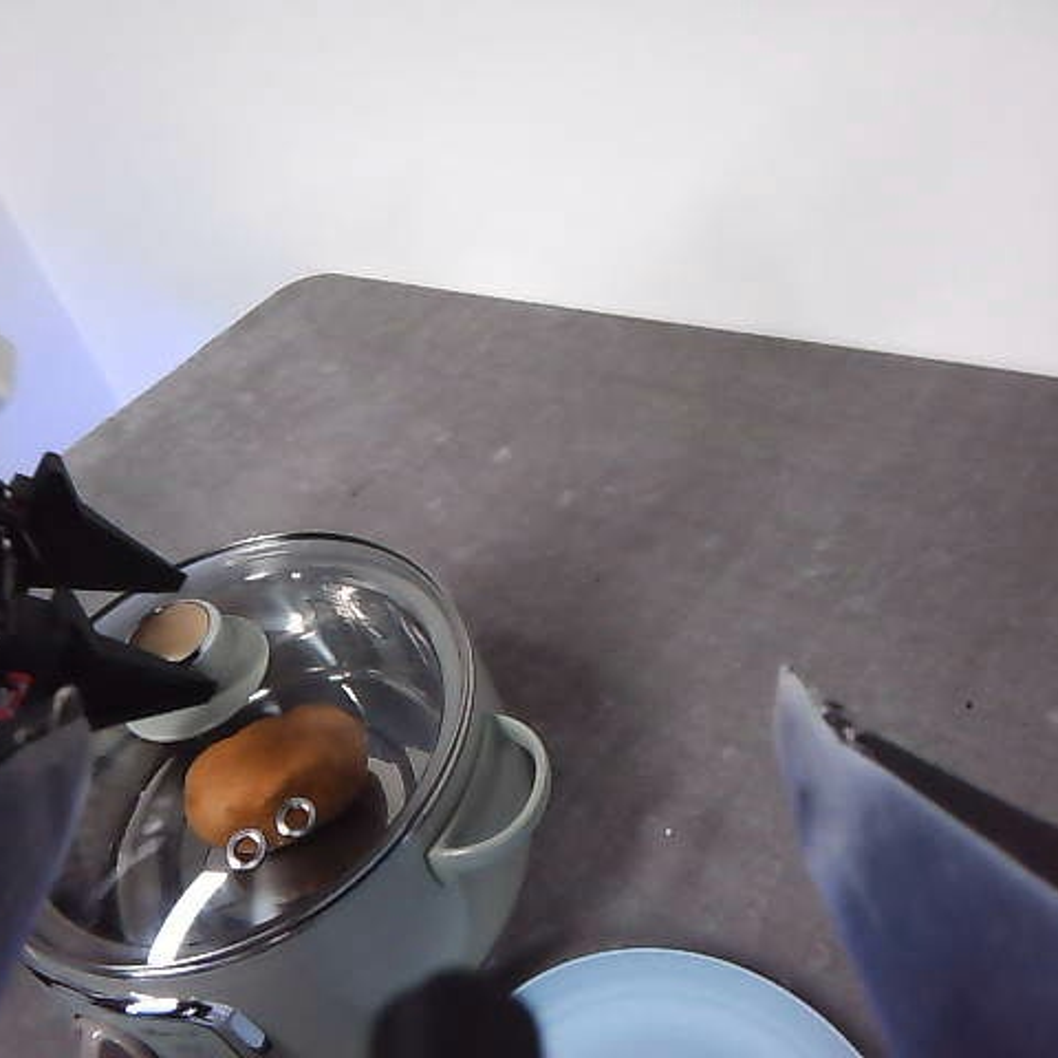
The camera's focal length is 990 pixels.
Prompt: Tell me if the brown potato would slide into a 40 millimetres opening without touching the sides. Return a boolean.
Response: false

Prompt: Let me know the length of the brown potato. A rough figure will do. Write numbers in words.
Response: ninety-five millimetres

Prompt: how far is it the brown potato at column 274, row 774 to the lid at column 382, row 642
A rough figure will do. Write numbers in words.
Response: ninety-four millimetres

